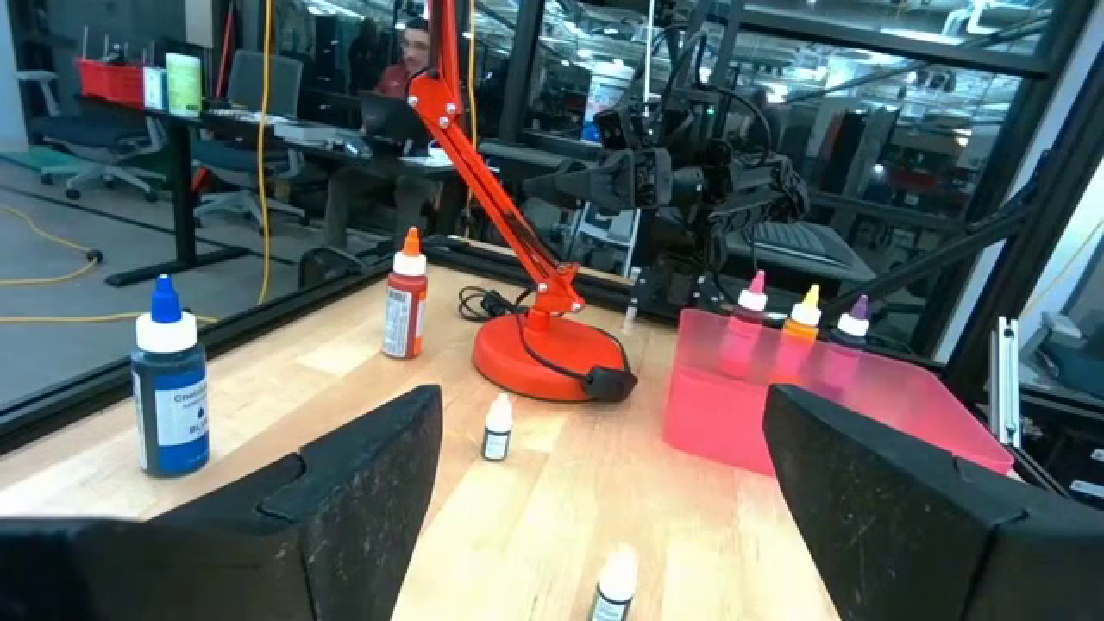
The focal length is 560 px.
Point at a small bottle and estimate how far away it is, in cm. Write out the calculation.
Pixel: (407, 283)
Edges: (400, 358), (412, 229)
Size in the image = sqrt((412 - 400)**2 + (358 - 229)**2) = 130 px
Actual size ~ 11.8 cm
Distance from the camera = focal length * actual size / size in the image = 560 * 11.8 / 130 = 50.8 cm
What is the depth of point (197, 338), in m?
0.32
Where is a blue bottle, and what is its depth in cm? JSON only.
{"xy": [166, 359], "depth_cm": 30.3}
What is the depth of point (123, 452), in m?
0.34
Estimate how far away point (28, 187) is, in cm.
338.0
